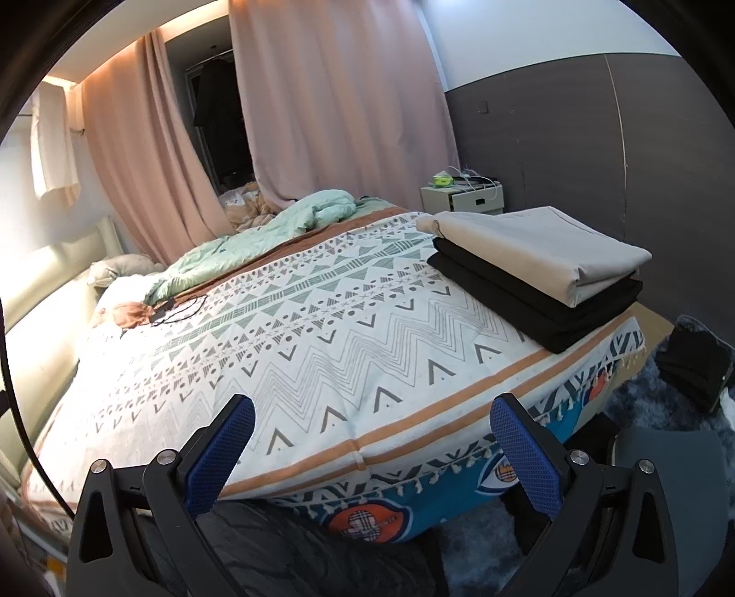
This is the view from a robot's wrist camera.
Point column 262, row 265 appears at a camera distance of one hundred nine centimetres.
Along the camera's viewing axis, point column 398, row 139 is one hundred fifty-six centimetres out.
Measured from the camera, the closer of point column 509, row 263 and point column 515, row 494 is point column 509, row 263.
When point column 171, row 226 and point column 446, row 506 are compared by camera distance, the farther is point column 171, row 226.
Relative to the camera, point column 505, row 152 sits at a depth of one hundred forty-one centimetres.
